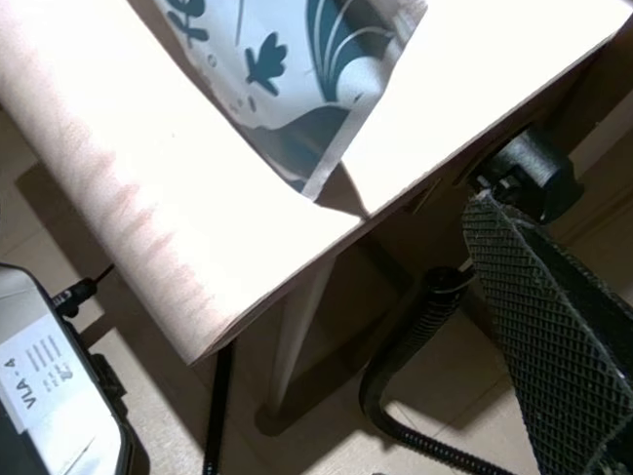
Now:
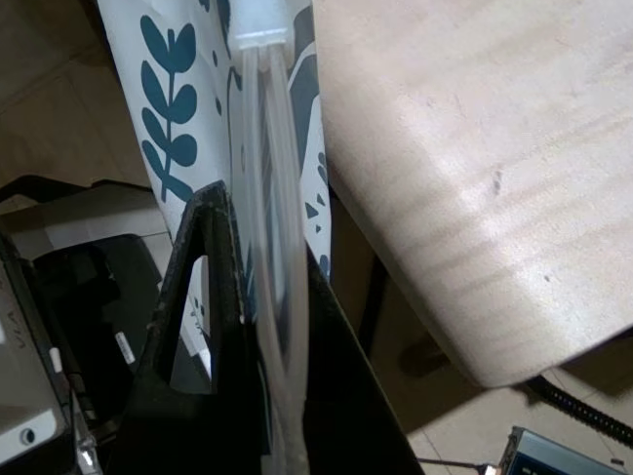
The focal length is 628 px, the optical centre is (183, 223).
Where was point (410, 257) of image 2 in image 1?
[105, 227]
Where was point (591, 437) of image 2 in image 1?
[446, 474]
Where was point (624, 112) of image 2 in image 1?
hidden
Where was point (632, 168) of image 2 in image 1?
hidden
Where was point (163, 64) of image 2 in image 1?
moved
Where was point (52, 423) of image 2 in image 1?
out of view
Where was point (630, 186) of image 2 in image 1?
hidden
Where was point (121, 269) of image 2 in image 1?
out of view
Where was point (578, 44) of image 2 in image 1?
out of view
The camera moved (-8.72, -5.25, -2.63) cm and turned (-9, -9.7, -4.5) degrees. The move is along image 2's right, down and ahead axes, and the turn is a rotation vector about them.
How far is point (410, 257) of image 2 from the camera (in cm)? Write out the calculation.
Same point in image 1: (105, 227)
Lens distortion: small
Corrected for the turn = (105, 227) rotated by (9, 9.7, 4.5) degrees = (215, 126)
Disparity in x = 215 − 410 = -195 px
Pixels from centre = 215 − 183 = 32 px
Depth = (focal length × move right − pixels from centre × move ahead) / disparity = (628 × (-8.72) − 32 × (-2.63)) / (-195) = (-5476.16 − (-84.16)) / (-195) = -5392 / (-195) = 27.7 cm
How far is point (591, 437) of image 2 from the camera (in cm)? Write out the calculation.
Same point in image 1: (446, 474)
Lens distortion: too large to triangulate
Depth by eye ≈ 87.7 cm
